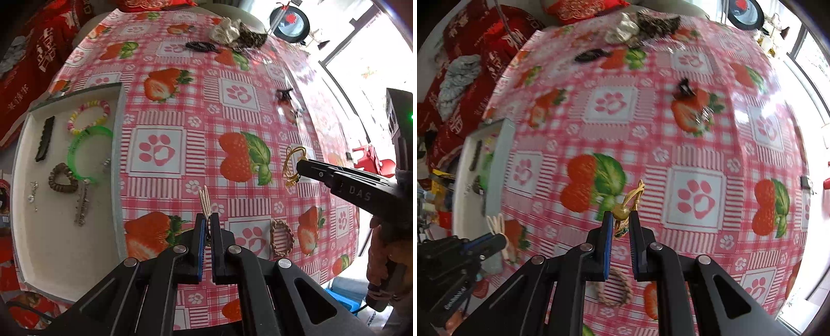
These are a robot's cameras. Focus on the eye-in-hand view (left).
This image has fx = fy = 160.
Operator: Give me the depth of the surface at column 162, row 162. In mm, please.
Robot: 196 millimeters.
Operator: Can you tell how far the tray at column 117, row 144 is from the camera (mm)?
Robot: 166 millimeters.
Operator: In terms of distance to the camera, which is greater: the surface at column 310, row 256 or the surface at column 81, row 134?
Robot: The surface at column 310, row 256.
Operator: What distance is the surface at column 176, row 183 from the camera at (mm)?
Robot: 195 millimeters.
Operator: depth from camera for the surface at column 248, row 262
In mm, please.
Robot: 63 millimeters.
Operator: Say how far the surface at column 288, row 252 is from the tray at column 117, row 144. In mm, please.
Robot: 283 millimeters.
